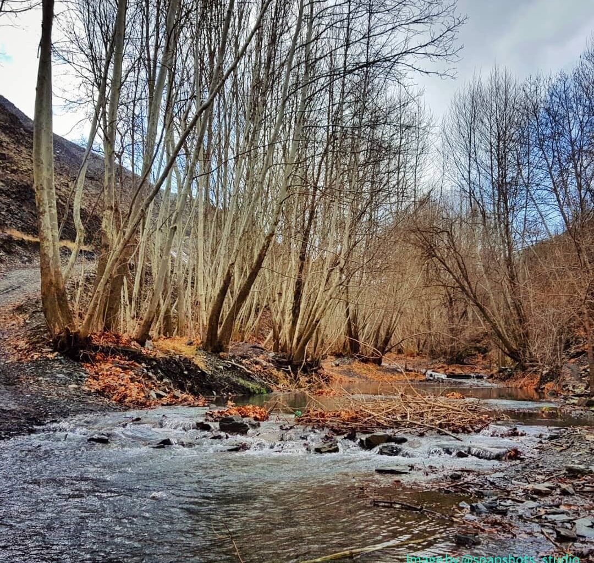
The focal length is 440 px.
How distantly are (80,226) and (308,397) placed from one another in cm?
589

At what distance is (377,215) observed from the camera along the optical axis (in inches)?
677

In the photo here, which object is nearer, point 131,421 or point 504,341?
point 131,421

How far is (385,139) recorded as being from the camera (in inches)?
682

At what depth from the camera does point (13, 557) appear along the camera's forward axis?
2.18 m

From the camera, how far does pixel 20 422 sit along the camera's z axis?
5062 millimetres

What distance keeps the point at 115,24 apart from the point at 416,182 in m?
16.5

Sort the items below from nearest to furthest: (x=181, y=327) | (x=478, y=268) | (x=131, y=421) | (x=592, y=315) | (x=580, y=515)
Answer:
1. (x=580, y=515)
2. (x=131, y=421)
3. (x=592, y=315)
4. (x=181, y=327)
5. (x=478, y=268)

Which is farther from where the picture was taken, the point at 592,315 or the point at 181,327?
the point at 181,327

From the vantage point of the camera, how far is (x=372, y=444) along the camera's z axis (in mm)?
5270

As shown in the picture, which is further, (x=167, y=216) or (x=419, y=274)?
(x=419, y=274)

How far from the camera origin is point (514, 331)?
52.5 feet

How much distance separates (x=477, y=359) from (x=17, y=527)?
2425 cm

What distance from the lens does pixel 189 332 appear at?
13289 mm

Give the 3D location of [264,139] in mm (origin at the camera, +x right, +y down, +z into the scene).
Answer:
(-879, -3869, 12125)

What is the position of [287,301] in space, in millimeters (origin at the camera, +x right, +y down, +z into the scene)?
(-297, 620, 13711)

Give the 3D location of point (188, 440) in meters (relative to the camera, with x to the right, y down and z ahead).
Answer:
(-1.27, 1.87, 5.20)

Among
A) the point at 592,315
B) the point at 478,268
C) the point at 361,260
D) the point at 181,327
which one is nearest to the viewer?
the point at 592,315

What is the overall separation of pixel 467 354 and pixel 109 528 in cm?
2334

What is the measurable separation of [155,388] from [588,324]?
28.5 feet

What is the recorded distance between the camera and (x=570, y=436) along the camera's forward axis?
18.6ft

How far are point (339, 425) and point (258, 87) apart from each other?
9007 millimetres

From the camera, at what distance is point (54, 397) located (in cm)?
625
